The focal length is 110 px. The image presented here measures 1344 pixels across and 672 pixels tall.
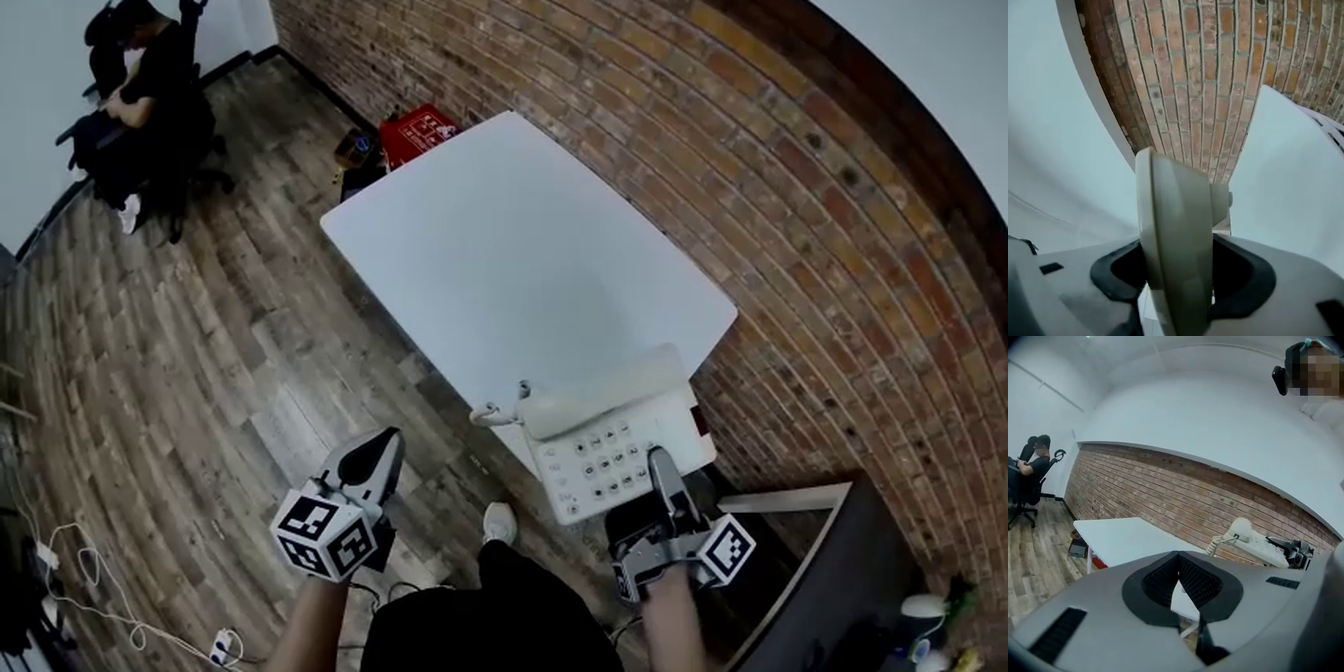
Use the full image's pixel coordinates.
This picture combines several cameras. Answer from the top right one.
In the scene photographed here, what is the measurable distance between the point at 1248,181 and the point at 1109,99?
0.804 m

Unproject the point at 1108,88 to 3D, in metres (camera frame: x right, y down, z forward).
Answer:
(-0.321, -0.376, 0.440)

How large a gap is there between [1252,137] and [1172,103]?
1.316ft

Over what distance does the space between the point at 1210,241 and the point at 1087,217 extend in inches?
94.39

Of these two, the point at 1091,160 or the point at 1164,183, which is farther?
the point at 1091,160

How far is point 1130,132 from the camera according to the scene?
637 mm

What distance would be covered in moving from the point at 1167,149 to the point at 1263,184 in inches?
21.47

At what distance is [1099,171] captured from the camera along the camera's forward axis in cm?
75.8

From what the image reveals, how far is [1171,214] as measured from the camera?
76 mm

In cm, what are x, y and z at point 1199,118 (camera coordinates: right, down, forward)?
(10.6, -23.5, 50.9)

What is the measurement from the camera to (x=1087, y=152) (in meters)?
0.608

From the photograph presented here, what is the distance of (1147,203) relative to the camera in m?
0.073

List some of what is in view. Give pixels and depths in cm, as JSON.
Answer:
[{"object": "telephone", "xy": [1170, 235], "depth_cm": 7.2}]

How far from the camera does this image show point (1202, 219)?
0.275 feet

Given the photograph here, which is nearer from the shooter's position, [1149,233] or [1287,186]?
[1149,233]

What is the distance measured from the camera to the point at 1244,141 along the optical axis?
0.547 m

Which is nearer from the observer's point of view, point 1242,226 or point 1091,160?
point 1242,226

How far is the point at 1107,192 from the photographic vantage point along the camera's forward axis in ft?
3.483
